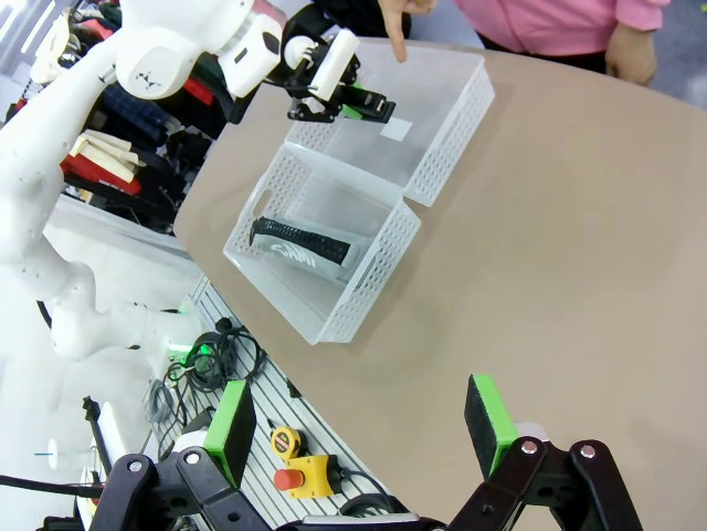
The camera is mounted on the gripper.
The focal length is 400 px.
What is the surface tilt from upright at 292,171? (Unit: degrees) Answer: 8
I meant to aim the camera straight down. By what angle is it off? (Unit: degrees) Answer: 41
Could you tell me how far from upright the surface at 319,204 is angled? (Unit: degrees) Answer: 89
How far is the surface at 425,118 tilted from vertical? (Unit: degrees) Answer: 89
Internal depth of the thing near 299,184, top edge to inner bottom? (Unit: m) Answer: 0.07
